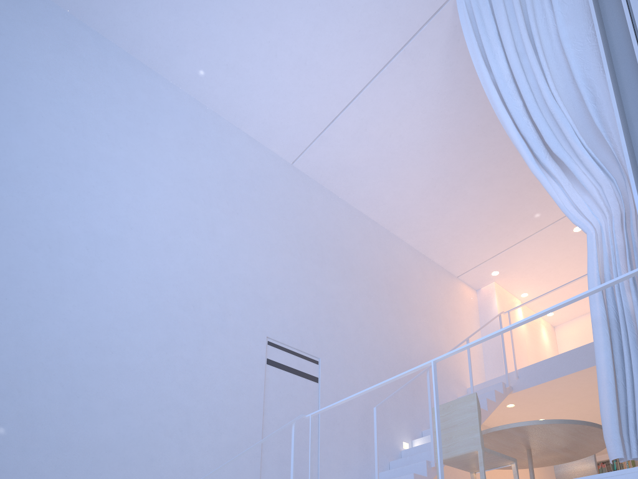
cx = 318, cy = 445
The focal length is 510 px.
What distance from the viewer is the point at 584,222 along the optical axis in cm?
158

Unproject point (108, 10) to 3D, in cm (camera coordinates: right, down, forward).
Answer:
(-99, -204, 240)

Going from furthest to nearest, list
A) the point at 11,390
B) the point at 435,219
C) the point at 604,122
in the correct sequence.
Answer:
the point at 435,219, the point at 11,390, the point at 604,122

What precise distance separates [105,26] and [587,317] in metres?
4.26

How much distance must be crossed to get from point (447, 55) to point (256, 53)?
0.96 m

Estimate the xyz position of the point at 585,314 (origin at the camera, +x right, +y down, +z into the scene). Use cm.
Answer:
(248, -122, 476)

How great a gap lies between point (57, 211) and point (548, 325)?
4.29 m

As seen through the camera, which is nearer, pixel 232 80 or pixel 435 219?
pixel 232 80

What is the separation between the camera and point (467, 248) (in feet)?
12.9

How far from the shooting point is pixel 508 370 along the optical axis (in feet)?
13.4

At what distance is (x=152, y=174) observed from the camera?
2503 mm

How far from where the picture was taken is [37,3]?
7.59 feet

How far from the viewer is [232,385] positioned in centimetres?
252

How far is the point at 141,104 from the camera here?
2.56 meters

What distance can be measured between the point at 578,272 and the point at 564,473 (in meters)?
2.52

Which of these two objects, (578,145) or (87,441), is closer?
(578,145)

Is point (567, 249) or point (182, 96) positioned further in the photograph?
point (567, 249)

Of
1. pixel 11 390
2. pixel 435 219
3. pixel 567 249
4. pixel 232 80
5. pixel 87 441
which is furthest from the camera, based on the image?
pixel 567 249

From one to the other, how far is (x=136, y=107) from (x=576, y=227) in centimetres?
300

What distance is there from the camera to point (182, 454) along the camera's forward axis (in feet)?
7.39

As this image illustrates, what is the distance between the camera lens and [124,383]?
216 centimetres

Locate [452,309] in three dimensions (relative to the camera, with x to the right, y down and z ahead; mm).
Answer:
(1066, -1085, 4089)

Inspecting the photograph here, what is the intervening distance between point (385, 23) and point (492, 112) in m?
0.79
